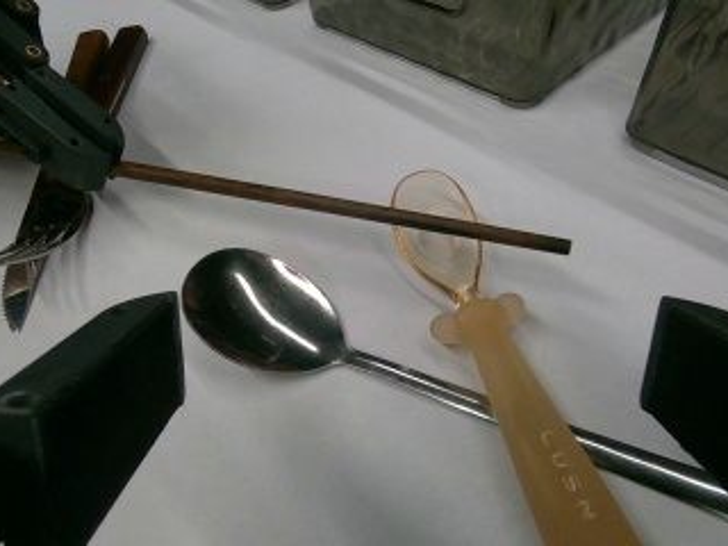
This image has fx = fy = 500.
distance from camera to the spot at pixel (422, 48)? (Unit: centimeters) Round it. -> 23
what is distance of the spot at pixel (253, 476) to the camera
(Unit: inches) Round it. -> 5
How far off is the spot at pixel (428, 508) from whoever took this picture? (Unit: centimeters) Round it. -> 12
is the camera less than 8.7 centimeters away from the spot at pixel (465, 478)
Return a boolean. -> False
